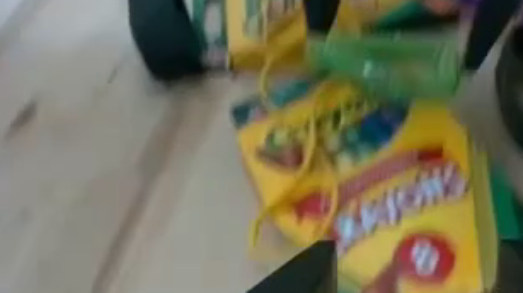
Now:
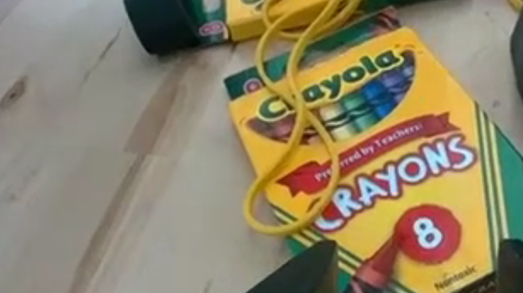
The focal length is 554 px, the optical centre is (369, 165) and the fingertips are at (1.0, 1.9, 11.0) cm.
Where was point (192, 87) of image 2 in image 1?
[198, 114]
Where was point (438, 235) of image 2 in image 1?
[433, 261]
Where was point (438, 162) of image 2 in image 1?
[433, 192]
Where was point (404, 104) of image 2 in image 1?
[401, 137]
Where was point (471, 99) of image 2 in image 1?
[462, 132]
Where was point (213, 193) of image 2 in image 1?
[222, 218]
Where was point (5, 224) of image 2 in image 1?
[21, 243]
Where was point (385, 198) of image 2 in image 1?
[385, 225]
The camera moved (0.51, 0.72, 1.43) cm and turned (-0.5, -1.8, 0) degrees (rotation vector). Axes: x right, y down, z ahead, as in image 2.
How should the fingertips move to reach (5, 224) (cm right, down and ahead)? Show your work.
Match in image 1: (21, 243)
Lens distortion: small
Corrected for the turn = (21, 243) rotated by (0.5, 1.8, 0) degrees = (45, 237)
Disparity in x = 45 - 5 = 40 px
Pixels from centre = 45 - 369 = -324 px
Depth = (focal length × move right - pixels from centre × move ahead) / disparity = (554 × 0.51 - (-324) × 1.43) / 40 = (282.54 - (-463.32)) / 40 = 745.86 / 40 = 18.6 cm
Right of the camera ≈ -12.4 cm
Down from the camera ≈ 2.0 cm
From the fingertips = (right, down, depth) - fingertips = (-12.4, 2.0, 18.6) - (1.0, 1.9, 11.0) = (-13.4, 0.1, 7.6) cm
Would closing now pinch that exact spot? no
